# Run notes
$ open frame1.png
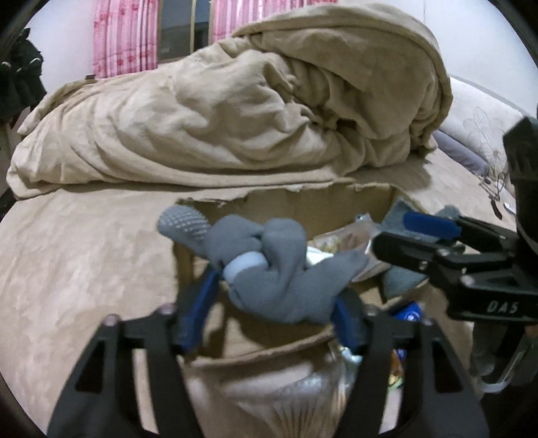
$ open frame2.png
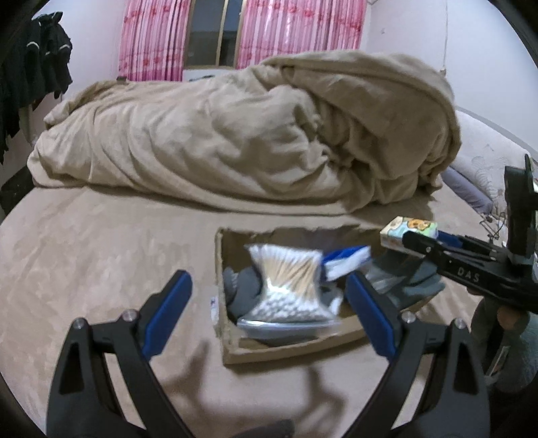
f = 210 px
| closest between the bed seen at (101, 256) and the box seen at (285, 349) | box |
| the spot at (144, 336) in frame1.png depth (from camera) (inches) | 2.4 |
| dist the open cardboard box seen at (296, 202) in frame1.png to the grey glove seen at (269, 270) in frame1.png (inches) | 4.1 |
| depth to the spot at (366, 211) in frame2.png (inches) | 16.7 |
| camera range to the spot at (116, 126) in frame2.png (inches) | 11.9 |
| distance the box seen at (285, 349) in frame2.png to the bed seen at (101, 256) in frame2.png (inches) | 10.6 |
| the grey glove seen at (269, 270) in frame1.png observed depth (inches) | 4.1 |
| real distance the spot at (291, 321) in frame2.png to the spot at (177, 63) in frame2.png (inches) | 108.1 |
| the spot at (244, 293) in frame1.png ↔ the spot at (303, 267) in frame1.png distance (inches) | 1.3 |
